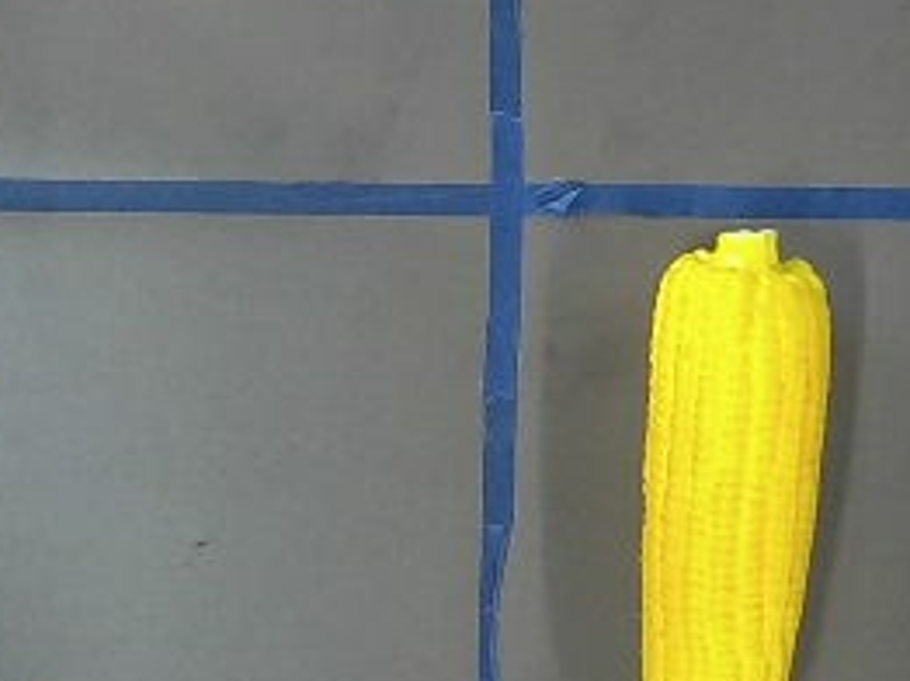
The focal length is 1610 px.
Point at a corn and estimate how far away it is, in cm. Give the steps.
Location: (745, 324)
Endpoints: (646, 541), (808, 552)
Span in the image = sqrt((808 - 646)^2 + (552 - 541)^2) = 162 px
Real span: about 4.6 cm
Distance = focal length * real span / span in the image = 1610 * 4.6 / 162 = 45.7 cm
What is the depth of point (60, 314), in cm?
50.2
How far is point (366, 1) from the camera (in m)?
0.494
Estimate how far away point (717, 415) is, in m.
0.454
